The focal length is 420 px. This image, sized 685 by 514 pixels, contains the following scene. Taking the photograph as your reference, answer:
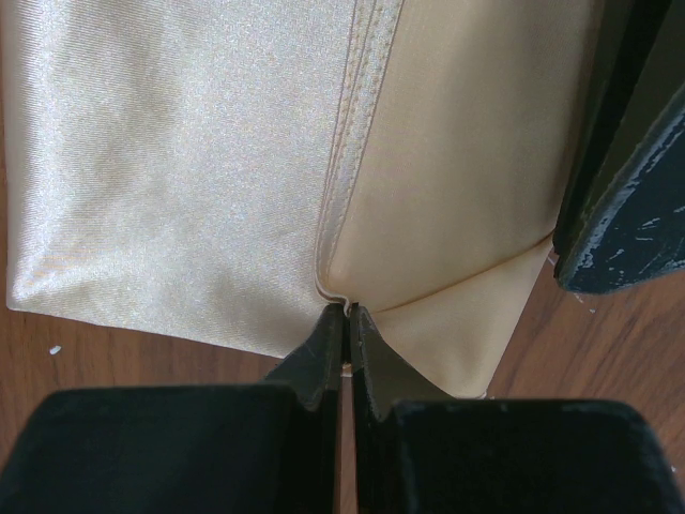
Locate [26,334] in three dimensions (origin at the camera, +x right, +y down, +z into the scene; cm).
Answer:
(-12.5, 2.7, 15.9)

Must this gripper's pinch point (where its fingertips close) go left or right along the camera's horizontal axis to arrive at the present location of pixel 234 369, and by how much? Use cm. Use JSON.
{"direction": "left", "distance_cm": 4.5}

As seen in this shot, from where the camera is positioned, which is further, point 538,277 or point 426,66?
point 538,277

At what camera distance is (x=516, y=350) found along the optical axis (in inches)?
6.45

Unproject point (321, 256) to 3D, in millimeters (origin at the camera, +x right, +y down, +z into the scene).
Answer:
(-10, -2, 143)

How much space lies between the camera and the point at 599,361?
0.166 metres

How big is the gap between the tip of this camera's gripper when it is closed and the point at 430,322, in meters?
0.031

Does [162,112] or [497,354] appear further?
[497,354]

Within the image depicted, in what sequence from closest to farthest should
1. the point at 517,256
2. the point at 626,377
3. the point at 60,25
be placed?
the point at 60,25 < the point at 517,256 < the point at 626,377

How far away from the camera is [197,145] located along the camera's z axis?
0.423ft

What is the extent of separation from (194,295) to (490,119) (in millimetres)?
114

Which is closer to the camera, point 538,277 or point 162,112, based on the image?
point 162,112

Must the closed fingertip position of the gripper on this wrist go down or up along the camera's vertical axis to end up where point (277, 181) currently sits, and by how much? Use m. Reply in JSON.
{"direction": "up", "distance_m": 0.044}

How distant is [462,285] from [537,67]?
0.071 metres

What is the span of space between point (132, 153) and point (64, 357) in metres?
0.090

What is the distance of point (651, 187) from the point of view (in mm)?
79

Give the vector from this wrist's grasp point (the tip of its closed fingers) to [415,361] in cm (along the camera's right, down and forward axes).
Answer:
(2.6, 1.9, 0.9)

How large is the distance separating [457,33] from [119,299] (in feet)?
0.461

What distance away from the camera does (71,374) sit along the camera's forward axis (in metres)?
0.167

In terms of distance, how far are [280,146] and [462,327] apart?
0.089m

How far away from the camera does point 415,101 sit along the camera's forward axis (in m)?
0.124

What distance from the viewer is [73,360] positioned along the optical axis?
0.164 m

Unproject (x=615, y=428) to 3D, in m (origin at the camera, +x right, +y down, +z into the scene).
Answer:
(0.020, 0.013, 0.032)

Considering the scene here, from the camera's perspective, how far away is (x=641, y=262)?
9.3cm

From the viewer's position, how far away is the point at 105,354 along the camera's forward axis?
0.536ft

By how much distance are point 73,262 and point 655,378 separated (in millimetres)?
226

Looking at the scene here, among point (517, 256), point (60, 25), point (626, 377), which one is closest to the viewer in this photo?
point (60, 25)
